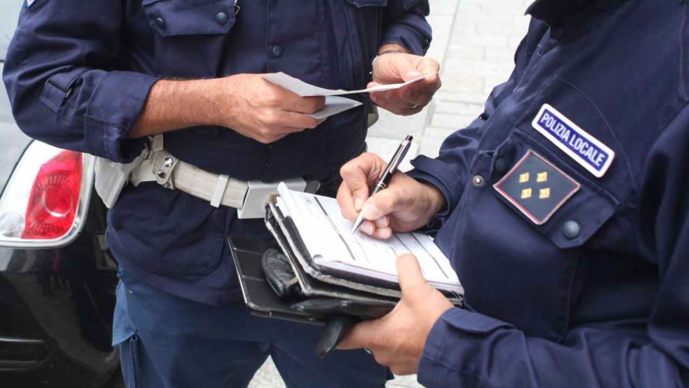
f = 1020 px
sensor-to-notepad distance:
107.4 cm
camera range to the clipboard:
99.1 cm
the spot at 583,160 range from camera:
92.7 cm
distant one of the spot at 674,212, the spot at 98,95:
the spot at 98,95
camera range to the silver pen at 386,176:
115.4 cm
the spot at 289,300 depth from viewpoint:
102.5 cm
